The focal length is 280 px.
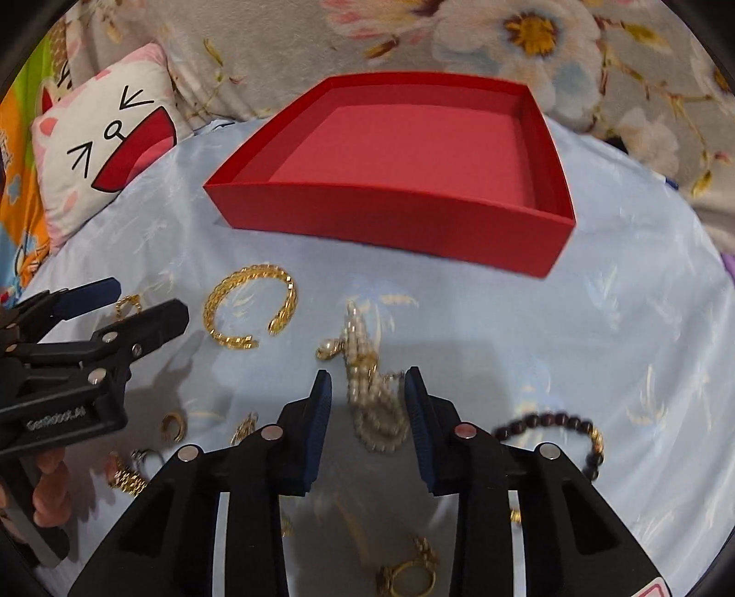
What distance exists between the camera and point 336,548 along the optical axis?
0.084m

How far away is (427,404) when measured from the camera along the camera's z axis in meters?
0.090

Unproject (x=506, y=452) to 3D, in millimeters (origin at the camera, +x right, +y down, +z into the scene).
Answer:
(41, 43, 70)

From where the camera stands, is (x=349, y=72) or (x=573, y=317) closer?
(x=573, y=317)

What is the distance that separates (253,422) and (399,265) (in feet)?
0.386

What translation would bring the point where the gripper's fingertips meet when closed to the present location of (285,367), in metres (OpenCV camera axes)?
(-0.043, -0.007, 0.006)

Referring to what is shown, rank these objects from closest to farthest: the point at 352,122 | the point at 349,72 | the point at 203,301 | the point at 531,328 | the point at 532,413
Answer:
the point at 532,413 → the point at 531,328 → the point at 203,301 → the point at 352,122 → the point at 349,72

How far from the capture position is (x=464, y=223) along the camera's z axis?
0.134 metres

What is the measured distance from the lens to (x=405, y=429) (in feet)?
0.371

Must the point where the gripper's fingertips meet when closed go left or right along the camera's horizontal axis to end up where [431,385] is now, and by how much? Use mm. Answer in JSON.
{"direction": "right", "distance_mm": 27}

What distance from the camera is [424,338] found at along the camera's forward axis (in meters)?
0.139

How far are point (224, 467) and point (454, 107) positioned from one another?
1.230ft

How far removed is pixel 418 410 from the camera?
0.090 metres

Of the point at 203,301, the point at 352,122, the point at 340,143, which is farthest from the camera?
the point at 352,122

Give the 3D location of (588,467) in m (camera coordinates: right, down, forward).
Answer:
(0.103, 0.075, 0.088)

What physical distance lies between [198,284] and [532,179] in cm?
27.1

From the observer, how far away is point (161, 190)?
0.939 feet

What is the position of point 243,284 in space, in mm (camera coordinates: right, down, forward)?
(-81, -16, 171)

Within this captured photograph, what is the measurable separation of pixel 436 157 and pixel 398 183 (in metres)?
0.051

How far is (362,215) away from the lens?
0.154m

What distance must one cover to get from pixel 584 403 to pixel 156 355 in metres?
0.247

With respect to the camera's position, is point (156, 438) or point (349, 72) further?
point (349, 72)

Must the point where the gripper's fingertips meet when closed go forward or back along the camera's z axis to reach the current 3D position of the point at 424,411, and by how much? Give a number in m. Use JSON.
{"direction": "back", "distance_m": 0.042}

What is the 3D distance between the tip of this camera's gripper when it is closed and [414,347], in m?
0.028

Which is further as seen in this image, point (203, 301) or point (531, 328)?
point (203, 301)

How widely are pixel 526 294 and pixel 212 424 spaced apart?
0.603 feet

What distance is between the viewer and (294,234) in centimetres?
19.3
